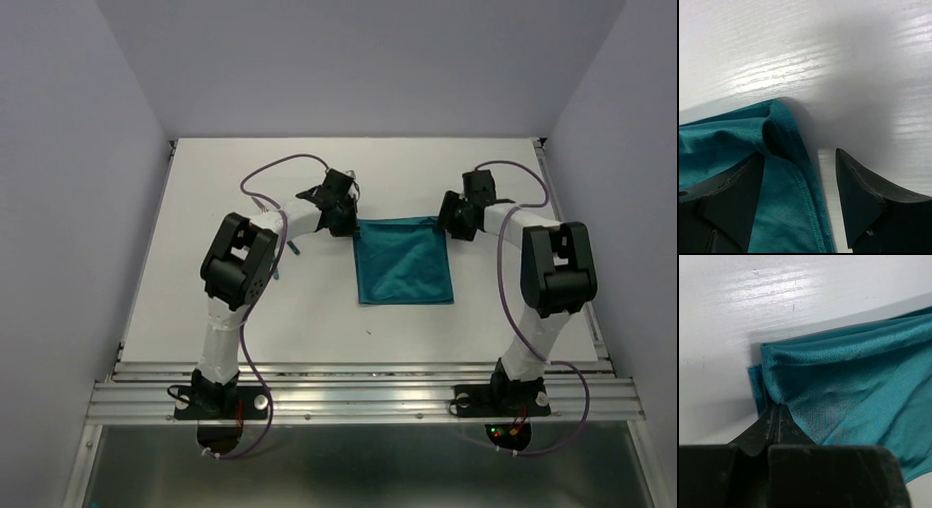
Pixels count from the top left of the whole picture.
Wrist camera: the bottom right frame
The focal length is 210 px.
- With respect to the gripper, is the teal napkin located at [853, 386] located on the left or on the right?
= right
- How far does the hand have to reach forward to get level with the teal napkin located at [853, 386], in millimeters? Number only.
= 34
